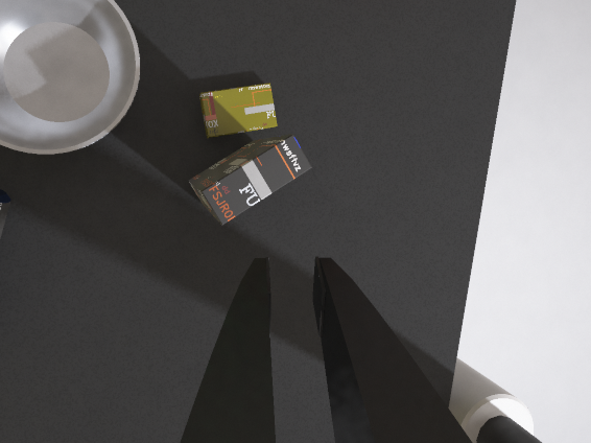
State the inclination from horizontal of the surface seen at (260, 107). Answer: 0°
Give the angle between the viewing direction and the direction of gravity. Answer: 19°
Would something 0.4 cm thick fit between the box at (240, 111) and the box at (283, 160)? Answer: yes
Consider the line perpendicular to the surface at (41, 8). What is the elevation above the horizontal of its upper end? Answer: 44°
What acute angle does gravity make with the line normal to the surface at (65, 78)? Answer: 0°
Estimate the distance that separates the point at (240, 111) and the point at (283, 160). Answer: 11.7 cm
